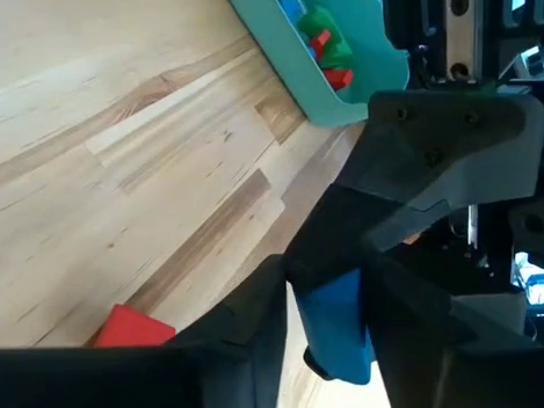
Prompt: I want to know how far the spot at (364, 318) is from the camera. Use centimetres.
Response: about 10.2 cm

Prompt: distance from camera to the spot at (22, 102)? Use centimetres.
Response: about 21.3 cm

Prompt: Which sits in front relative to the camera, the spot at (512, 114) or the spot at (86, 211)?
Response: the spot at (512, 114)

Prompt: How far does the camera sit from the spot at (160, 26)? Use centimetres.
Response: about 29.2 cm

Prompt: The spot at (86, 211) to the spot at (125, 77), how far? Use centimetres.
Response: about 9.9 cm

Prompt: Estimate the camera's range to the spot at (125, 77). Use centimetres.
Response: about 26.1 cm

